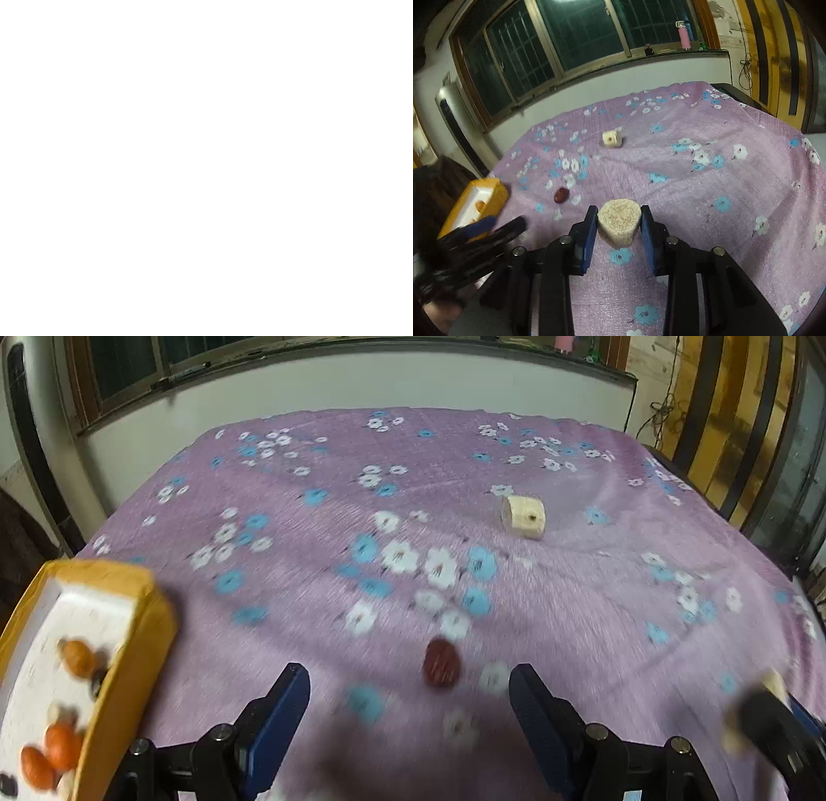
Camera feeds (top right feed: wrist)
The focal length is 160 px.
Question: Depth reading at the surface at (x=553, y=109)? In cm, please.
Answer: 125.6

Question: Find the distance between the purple flowered cloth seen at (x=710, y=206) and the camera. In cm, please.
Answer: 15.3

Question: distance from camera to the yellow tray seen at (x=498, y=196)? In cm, please.
Answer: 27.0

Question: What's the as-the-crow-flies distance from the dark red fruit seen at (x=561, y=195) to the yellow tray seen at (x=498, y=196)? In cm, please.
Answer: 17.8

Question: is the camera less than 41 cm away from the dark red fruit seen at (x=561, y=195)
Yes or no?
Answer: Yes.

Question: I'm wondering how far the surface at (x=522, y=68) is from the purple flowered cloth seen at (x=710, y=206). In cm, please.
Answer: 184.9

